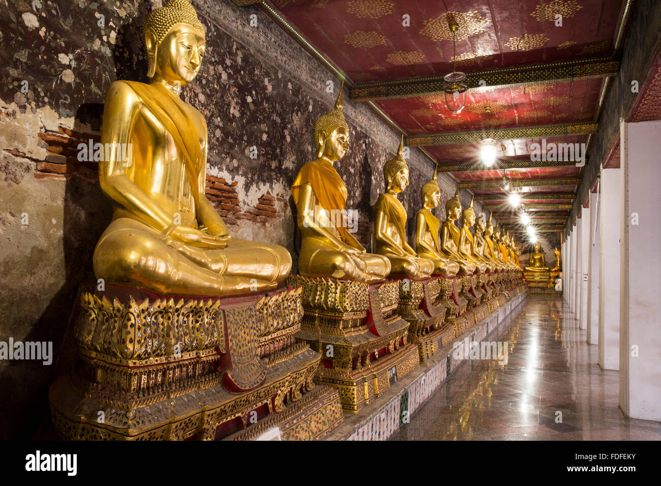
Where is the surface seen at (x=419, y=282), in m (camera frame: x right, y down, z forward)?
(0.87, 0.39, 4.67)

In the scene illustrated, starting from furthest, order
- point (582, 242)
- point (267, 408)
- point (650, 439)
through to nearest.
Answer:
point (582, 242), point (650, 439), point (267, 408)

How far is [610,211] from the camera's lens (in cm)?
546

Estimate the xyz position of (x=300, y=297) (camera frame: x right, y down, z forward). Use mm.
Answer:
(-172, 316, 2742)

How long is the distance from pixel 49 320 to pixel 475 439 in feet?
8.10

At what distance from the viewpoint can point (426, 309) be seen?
15.6 feet

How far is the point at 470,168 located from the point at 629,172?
6.10 meters

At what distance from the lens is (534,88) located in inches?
222

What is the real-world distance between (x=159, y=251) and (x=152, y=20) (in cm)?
145

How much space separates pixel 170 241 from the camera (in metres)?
2.13

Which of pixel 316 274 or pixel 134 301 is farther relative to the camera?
pixel 316 274

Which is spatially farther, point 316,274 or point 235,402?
point 316,274

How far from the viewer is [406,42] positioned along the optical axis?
177 inches

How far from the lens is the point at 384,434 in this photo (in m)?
2.93

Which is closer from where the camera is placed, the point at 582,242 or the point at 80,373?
the point at 80,373

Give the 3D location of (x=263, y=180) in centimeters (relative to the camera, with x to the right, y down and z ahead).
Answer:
(-57, -53, 404)

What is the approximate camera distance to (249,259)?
237 centimetres

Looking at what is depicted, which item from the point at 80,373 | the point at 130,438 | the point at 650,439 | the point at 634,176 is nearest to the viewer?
the point at 130,438

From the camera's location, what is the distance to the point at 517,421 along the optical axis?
331 centimetres

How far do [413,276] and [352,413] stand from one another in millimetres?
2243

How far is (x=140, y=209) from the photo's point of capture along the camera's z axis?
2215 mm

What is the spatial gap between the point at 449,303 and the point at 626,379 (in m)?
2.30

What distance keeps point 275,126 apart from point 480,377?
309 centimetres
